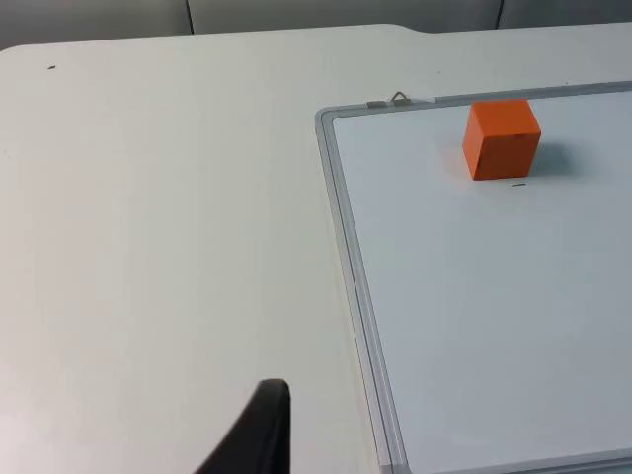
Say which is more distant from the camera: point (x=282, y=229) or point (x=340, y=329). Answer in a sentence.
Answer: I think point (x=282, y=229).
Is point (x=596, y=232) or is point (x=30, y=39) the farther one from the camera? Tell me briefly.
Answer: Farther: point (x=30, y=39)
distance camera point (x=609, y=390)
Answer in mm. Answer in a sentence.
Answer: I'd estimate 411 millimeters.
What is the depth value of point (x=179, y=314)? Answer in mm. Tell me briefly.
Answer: Roughly 462 millimeters.
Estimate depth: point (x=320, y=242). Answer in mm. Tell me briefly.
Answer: Maybe 510 millimeters.
